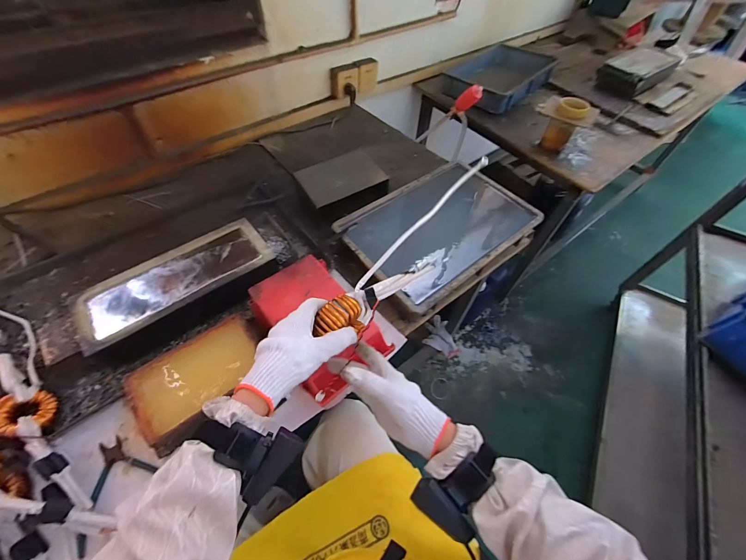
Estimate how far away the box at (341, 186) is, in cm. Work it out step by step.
Edges: (310, 200), (378, 165)
Physical span ~ 20.1 cm
Span in pixels = sqrt((378 - 310)**2 + (200 - 165)**2) = 76 px
Focal length ~ 320 px
Depth = focal length * physical span / span in pixels = 320 * 20.1 / 76 = 84.6 cm
